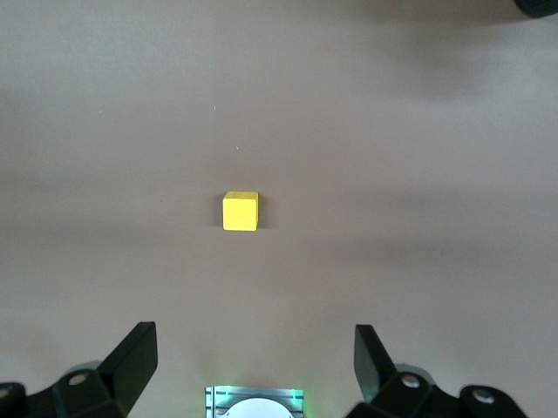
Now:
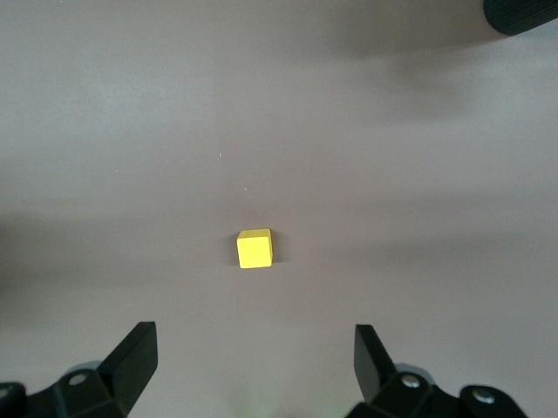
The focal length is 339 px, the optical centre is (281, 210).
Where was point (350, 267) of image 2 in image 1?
[335, 241]
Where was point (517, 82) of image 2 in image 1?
[531, 69]
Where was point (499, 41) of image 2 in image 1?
[521, 22]
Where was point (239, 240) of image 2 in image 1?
[225, 200]
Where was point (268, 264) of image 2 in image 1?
[253, 228]
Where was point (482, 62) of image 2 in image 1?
[500, 43]
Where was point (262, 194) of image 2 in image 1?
[254, 155]
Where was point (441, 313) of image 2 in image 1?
[418, 295]
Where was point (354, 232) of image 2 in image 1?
[343, 206]
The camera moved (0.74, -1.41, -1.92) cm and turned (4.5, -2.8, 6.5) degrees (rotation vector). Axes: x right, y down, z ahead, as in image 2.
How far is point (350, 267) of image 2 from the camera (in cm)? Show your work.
Match in image 1: (335, 241)
Lens distortion: small
Corrected for the turn = (335, 241) rotated by (-4.5, 2.8, -6.5) degrees = (357, 261)
Shift in x = 357 − 350 = 7 px, too small to triangulate
Depth by eye ≈ 57.2 cm
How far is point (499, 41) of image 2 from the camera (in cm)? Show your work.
Match in image 1: (521, 22)
Lens distortion: small
Corrected for the turn = (521, 22) rotated by (-4.5, 2.8, -6.5) degrees = (514, 24)
Shift in y = 24 − 41 = -17 px
Pixels from centre = 24 − 210 = -186 px
Depth = (focal length × move down − pixels from centre × move ahead) / shift = (339 × (-1.41) − (-186) × (-1.92)) / (-17) = (-477.99 − 357.12) / (-17) = -835.11 / (-17) = 49.1 cm
